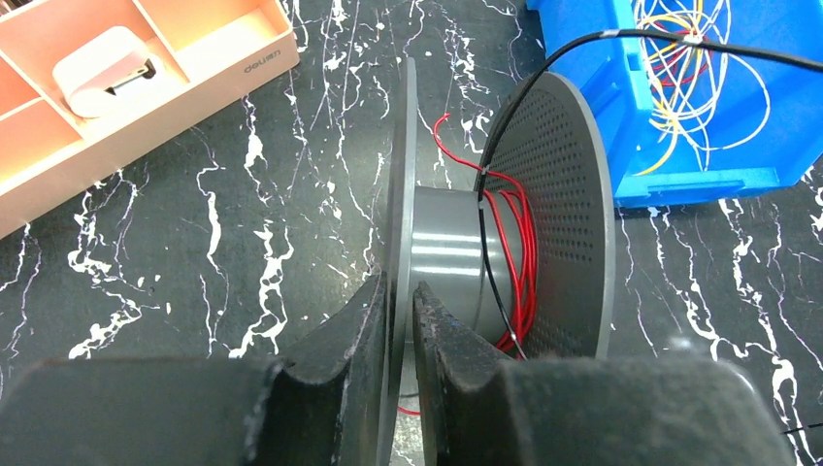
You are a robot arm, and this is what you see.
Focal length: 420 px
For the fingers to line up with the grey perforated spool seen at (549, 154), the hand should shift 2.6 in right.
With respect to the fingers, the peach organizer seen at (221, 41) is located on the left.
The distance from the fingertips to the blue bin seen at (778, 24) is 13.6 in.
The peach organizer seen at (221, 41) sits 13.5 in from the camera.
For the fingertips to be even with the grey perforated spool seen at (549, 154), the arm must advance 2.6 in.
